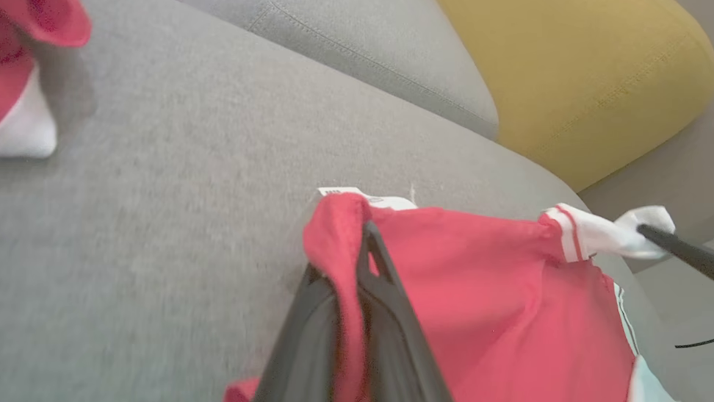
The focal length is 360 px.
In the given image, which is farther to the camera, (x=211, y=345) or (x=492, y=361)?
(x=492, y=361)

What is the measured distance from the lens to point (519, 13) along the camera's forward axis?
788 mm

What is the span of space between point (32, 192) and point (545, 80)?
812 mm

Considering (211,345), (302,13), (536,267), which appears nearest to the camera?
(211,345)

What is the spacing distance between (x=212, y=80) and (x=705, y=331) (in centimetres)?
113.7

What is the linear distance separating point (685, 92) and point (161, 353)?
941mm

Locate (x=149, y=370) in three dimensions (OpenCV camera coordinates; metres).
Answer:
(-0.068, 0.056, 0.115)

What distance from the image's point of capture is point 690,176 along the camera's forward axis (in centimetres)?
75.1

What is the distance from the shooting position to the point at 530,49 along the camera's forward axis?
0.753 meters

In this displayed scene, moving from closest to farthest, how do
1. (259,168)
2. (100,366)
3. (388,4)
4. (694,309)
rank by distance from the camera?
(100,366), (259,168), (388,4), (694,309)

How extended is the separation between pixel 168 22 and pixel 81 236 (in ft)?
0.539

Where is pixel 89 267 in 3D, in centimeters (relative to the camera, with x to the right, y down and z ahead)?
(-9.2, 2.3, 11.9)

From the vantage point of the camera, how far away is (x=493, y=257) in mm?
246

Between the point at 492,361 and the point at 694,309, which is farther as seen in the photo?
the point at 694,309

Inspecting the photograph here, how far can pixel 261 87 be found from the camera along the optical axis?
0.239 metres

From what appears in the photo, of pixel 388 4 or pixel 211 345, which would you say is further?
pixel 388 4

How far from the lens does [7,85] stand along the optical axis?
0.115 meters

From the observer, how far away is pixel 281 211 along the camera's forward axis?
18.3 centimetres

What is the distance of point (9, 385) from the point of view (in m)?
0.093

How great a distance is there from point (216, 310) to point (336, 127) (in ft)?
0.531

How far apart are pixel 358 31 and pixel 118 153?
0.431 m

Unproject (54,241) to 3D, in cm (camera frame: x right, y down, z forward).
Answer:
(-10.3, 1.4, 11.7)

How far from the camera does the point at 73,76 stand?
0.157 m
